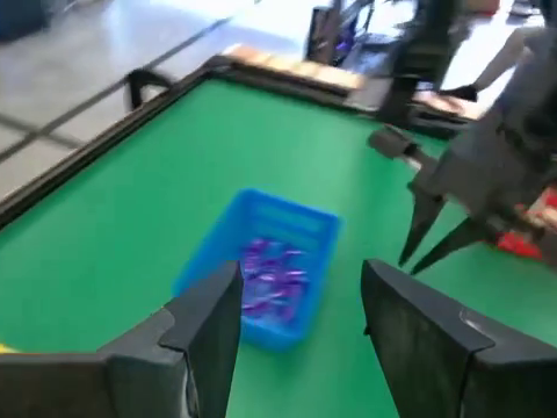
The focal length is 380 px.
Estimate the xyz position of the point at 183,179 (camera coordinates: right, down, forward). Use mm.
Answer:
(-129, -40, 508)

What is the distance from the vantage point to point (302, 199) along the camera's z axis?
1.628 feet

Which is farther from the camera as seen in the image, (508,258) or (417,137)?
(417,137)

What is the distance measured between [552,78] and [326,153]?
345mm

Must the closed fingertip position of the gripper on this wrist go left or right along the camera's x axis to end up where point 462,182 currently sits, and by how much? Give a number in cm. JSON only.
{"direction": "right", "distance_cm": 12.4}

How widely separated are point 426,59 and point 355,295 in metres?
0.39

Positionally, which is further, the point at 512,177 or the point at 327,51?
the point at 327,51

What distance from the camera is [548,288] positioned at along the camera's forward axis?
42.2cm

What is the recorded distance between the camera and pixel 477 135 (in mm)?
270

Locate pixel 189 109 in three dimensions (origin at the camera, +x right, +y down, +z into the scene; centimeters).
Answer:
(-15.2, -17.0, 64.0)

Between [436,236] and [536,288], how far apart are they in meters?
0.12

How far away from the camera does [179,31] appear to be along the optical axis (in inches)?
120.48

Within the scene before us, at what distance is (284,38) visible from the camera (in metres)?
2.96

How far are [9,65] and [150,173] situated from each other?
103.47 inches

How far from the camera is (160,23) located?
10.414ft

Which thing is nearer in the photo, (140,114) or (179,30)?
(140,114)

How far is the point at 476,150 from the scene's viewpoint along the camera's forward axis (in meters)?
0.26

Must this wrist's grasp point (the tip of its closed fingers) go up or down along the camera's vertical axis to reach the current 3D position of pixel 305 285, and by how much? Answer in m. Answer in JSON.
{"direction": "down", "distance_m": 0.059}

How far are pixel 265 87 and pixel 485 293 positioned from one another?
501mm

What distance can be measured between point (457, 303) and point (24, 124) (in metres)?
2.33

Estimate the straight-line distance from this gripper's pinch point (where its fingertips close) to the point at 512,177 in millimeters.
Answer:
207

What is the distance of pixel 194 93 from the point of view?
0.69 m

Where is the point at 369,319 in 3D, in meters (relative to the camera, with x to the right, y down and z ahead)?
(0.024, 0.029, 0.099)

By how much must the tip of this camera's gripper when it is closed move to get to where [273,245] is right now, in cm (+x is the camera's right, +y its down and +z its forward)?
(-1.3, 2.2, 31.9)

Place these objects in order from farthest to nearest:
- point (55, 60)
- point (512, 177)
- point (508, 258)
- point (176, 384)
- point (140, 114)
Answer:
point (55, 60), point (140, 114), point (508, 258), point (512, 177), point (176, 384)

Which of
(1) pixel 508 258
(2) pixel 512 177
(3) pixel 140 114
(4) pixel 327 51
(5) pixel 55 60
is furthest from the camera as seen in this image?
(5) pixel 55 60

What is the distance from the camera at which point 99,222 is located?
433 millimetres
